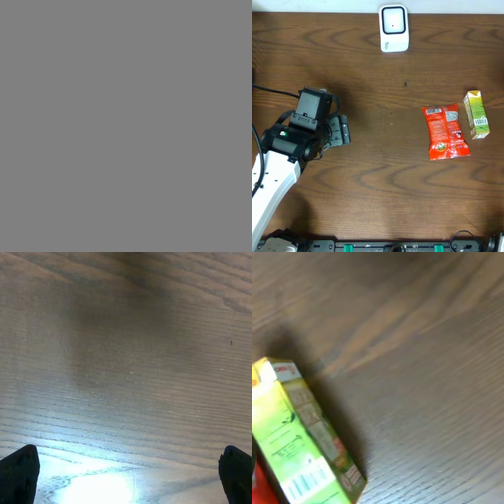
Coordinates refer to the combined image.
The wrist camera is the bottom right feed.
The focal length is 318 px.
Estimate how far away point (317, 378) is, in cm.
29.6
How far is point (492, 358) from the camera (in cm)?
29.0
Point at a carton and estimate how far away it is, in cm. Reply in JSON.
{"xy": [296, 436], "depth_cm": 23.3}
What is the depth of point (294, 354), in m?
0.302
